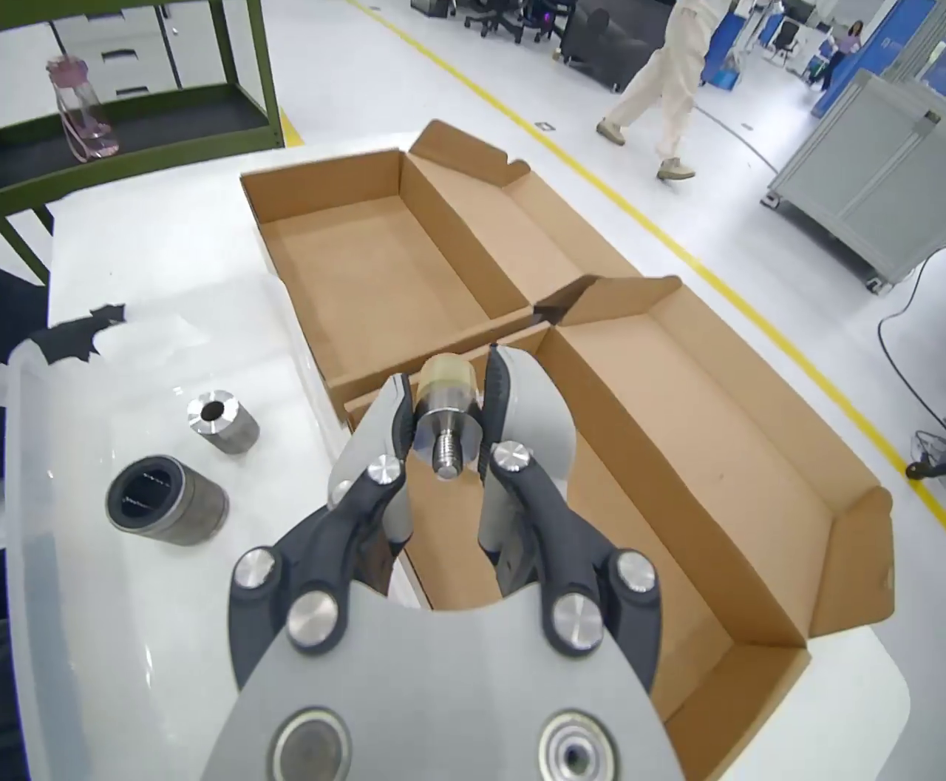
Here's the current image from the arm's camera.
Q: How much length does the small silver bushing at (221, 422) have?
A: around 6.1 centimeters
